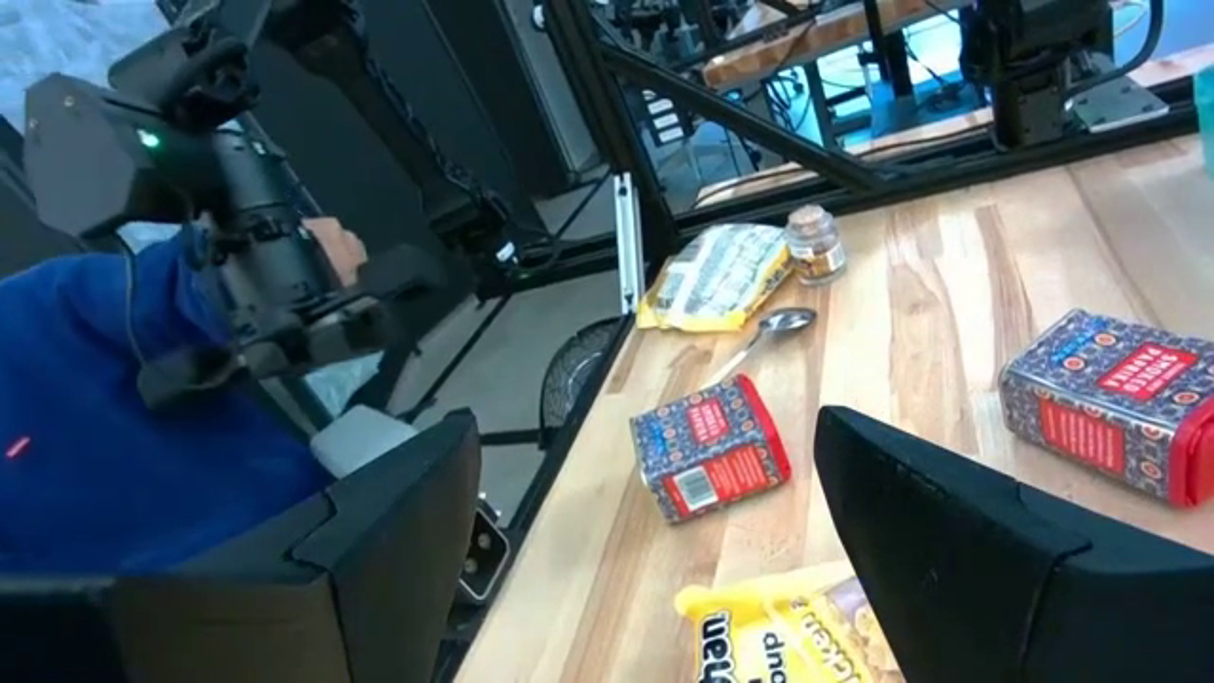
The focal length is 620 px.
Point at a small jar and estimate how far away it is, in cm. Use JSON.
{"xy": [810, 234], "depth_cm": 51.1}
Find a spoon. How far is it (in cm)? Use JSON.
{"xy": [786, 321], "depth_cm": 48.5}
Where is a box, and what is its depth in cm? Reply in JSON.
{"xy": [1106, 389], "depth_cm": 27.4}
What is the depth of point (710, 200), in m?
0.783
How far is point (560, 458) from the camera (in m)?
0.478
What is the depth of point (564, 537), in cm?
40.4
